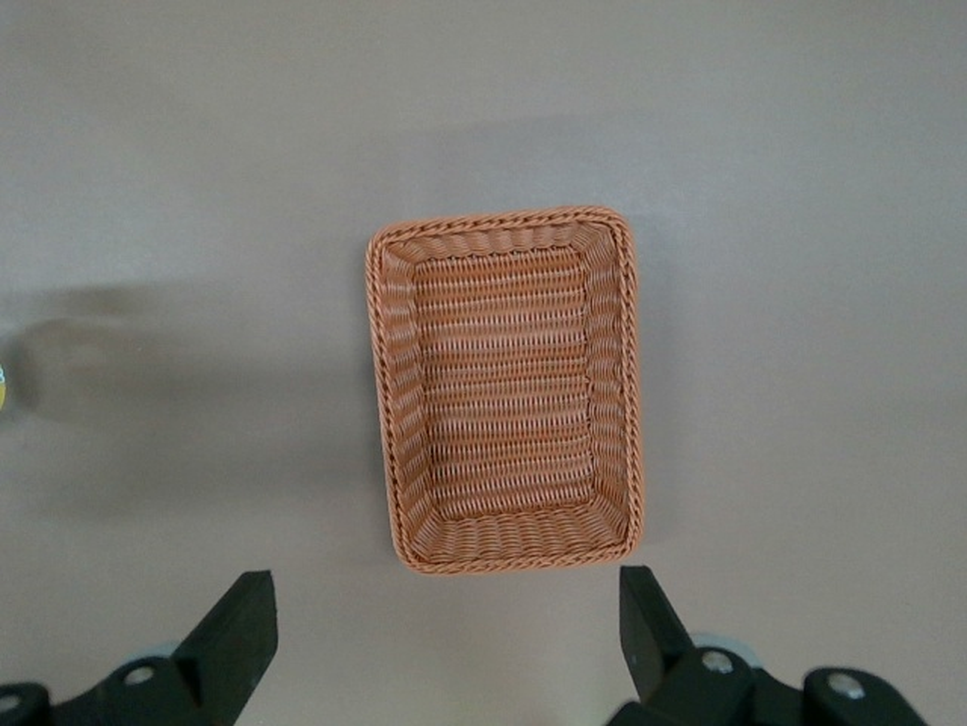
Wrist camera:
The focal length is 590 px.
The span of the basket @ 502,313 along its longest direction is 13.3 inches.
